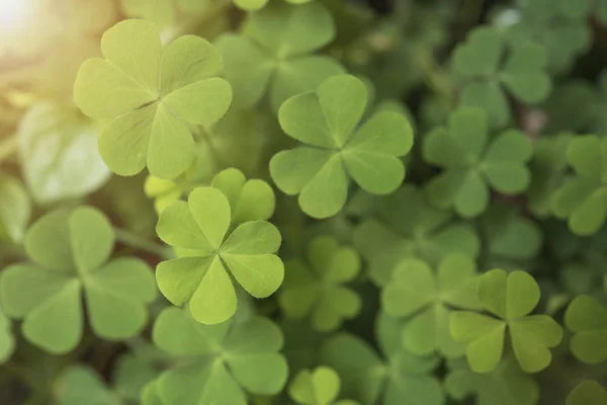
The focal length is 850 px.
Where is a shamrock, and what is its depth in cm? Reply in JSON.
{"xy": [151, 97], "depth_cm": 12.5}
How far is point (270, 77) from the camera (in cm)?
15.0
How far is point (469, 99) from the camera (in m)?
0.161
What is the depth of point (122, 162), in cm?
12.3
